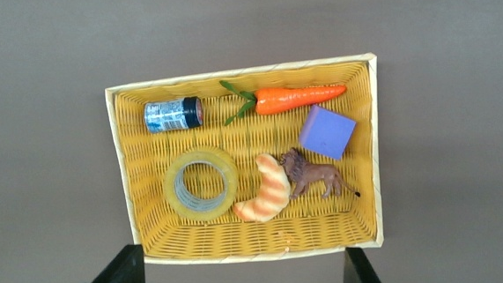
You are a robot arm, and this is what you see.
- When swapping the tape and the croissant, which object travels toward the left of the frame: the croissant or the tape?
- The croissant
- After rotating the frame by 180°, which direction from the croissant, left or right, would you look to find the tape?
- Right
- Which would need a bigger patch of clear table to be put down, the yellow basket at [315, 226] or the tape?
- The yellow basket
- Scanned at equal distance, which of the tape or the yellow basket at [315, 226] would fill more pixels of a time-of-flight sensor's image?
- The yellow basket
